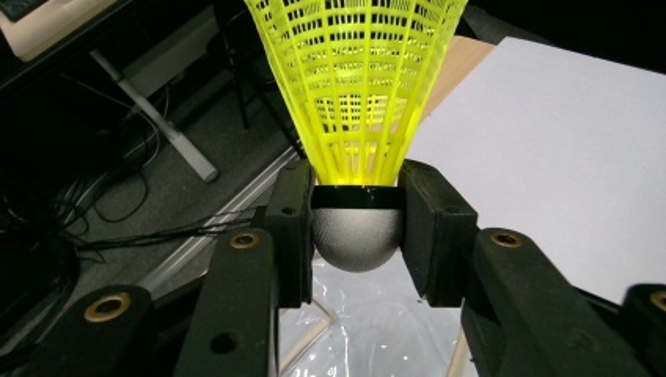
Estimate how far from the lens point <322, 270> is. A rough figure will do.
40 cm

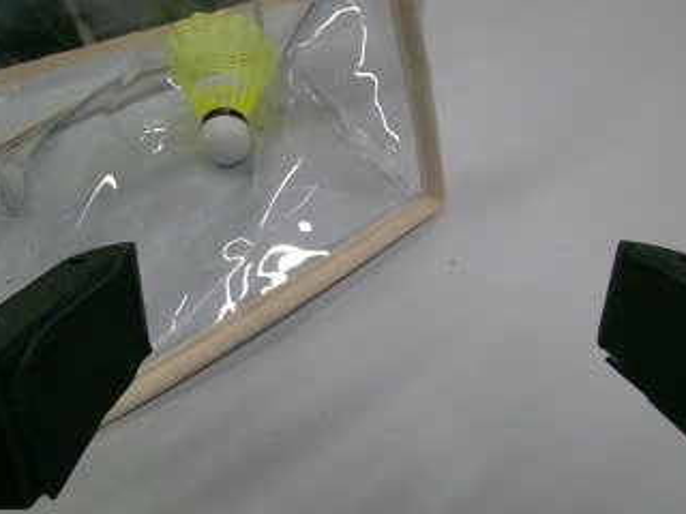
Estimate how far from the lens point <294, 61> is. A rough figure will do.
34 cm

